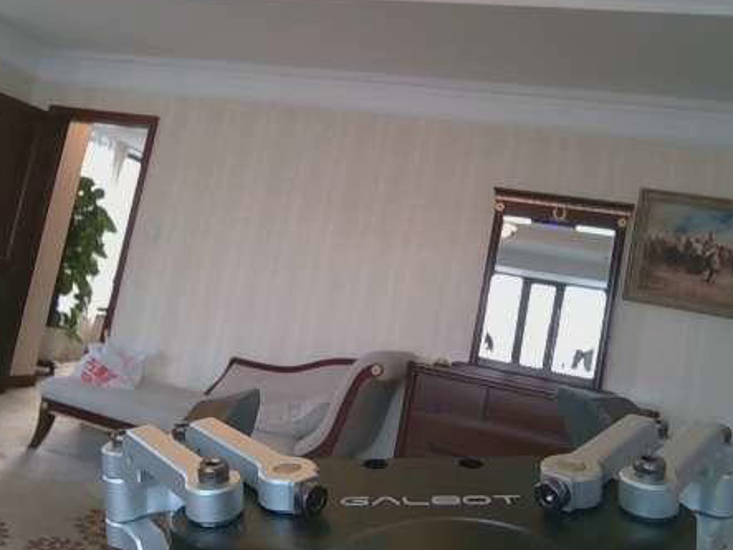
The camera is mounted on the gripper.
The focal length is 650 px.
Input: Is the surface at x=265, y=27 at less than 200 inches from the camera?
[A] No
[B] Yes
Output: [B] Yes
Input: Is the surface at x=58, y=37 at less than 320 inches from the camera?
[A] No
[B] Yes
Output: [B] Yes
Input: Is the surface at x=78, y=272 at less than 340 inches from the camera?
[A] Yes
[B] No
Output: [A] Yes
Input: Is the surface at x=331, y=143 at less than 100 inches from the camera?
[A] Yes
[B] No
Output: [B] No
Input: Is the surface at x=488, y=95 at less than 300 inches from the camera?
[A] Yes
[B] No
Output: [A] Yes
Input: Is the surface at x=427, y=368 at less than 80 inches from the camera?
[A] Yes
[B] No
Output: [B] No
